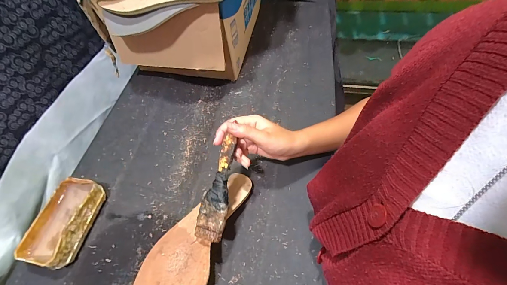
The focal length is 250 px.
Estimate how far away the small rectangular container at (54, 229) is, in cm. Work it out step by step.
Edge pixels: (90, 179), (38, 265)
Physical size across the view: about 15.5 cm
Size in the image = sqrt((90 - 38)^2 + (265 - 179)^2) = 100 px
Distance = focal length * physical size / size in the image = 250 * 15.5 / 100 = 38.8 cm
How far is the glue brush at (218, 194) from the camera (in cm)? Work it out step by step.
Edge pixels: (230, 134), (206, 241)
Physical size across the view: about 14.4 cm
Size in the image = sqrt((230 - 206)^2 + (241 - 134)^2) = 110 px
Distance = focal length * physical size / size in the image = 250 * 14.4 / 110 = 32.7 cm
